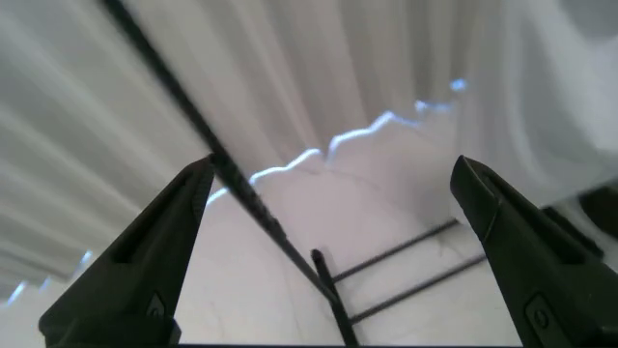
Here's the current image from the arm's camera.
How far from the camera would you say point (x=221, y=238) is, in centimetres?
around 131.6 cm
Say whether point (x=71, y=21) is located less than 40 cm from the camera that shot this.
no
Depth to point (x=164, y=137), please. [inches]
around 45.0 in
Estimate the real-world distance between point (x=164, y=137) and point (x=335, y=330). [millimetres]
around 882 mm
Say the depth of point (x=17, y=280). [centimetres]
around 139.9 cm
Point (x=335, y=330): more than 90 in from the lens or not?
no
